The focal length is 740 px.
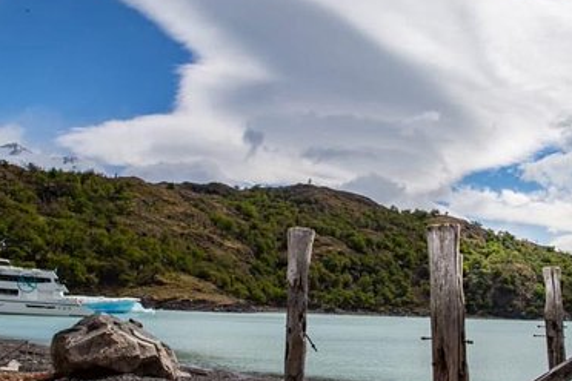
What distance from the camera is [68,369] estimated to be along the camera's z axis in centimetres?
2218

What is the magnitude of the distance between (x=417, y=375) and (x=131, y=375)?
24077mm

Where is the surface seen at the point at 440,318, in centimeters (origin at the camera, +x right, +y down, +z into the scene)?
(242, 201, 1146)

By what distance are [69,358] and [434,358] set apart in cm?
1376

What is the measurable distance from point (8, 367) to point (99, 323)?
5.33 meters

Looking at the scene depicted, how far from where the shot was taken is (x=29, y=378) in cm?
2167

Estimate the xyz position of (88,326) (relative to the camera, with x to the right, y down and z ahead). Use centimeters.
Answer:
(-614, 426, 2367)

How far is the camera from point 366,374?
41560 millimetres

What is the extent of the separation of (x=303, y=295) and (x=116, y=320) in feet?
42.1

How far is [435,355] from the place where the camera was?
37.8ft

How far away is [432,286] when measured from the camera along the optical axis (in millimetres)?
11397

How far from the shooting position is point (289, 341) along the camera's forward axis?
46.4ft

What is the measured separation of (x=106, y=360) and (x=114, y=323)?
83.2 inches

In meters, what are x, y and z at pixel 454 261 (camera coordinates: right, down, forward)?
(2.62, 1.12, 11.41)

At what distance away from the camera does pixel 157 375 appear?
2302cm

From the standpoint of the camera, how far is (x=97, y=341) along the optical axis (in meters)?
22.5

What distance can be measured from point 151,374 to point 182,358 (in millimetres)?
23042

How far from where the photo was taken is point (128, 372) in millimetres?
22771
